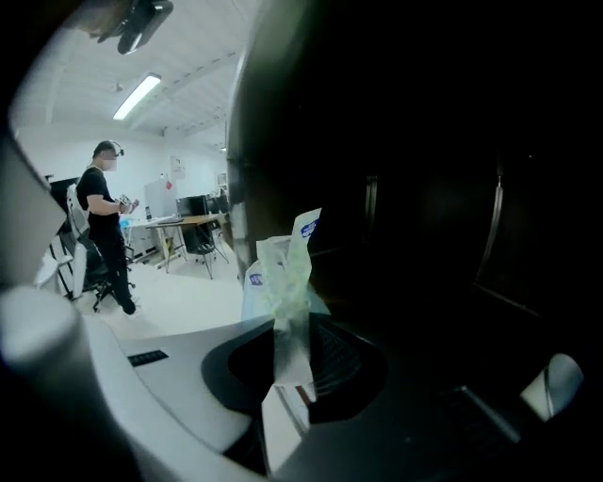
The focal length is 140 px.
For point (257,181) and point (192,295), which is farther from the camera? I'd go with point (192,295).
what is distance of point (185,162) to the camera Roughly 2.39 m.
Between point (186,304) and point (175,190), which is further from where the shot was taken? Point (175,190), it's more distant.
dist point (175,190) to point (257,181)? About 3.29 m.
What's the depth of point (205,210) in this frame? That's 2.10 m.
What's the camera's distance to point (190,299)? It's 1.16 m away.
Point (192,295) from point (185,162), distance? About 2.95 m, straight-line.
